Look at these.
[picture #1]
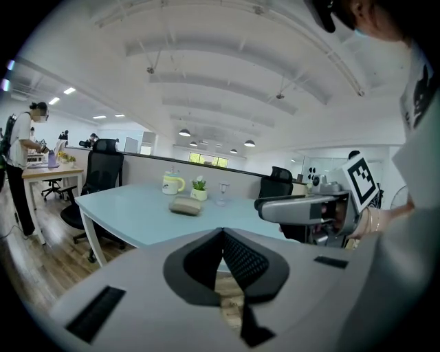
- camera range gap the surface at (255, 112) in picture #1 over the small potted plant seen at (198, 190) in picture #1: 3.00m.
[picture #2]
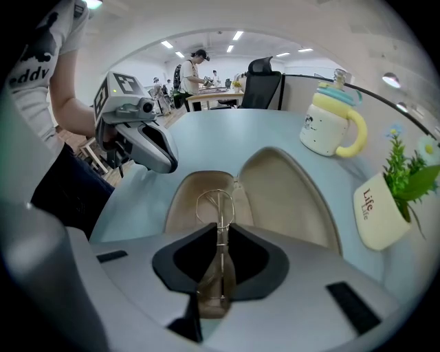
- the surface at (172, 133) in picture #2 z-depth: 0.35m.
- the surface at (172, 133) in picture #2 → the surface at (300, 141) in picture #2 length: 0.43m.
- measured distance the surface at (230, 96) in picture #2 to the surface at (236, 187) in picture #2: 1.46m.
